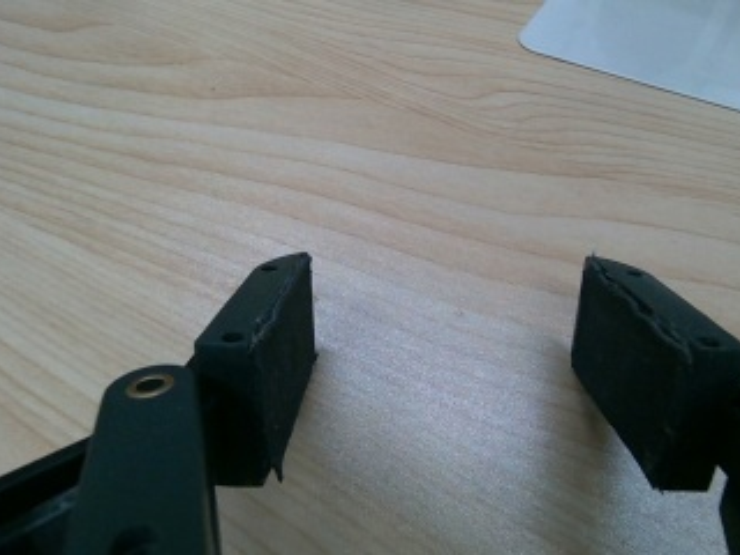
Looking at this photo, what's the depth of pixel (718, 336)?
About 0.062 metres.
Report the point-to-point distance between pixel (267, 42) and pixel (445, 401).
About 0.146 metres.
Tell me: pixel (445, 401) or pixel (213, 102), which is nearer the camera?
Pixel (445, 401).
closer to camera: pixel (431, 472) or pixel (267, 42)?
Pixel (431, 472).
